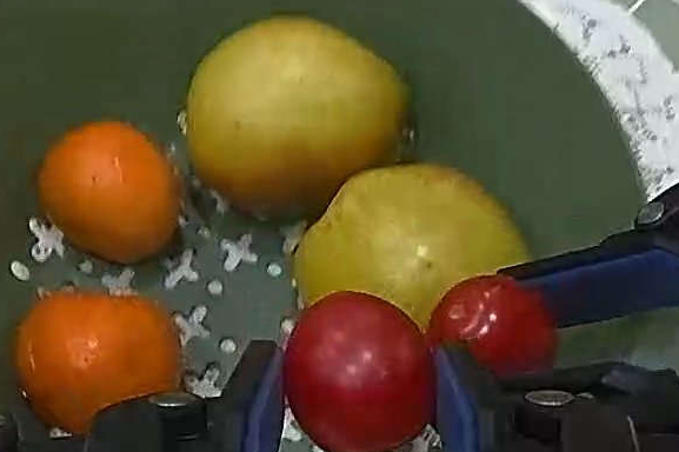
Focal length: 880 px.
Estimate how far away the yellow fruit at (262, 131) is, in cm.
26.9
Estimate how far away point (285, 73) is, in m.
0.256
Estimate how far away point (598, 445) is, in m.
0.095
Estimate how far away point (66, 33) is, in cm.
25.0
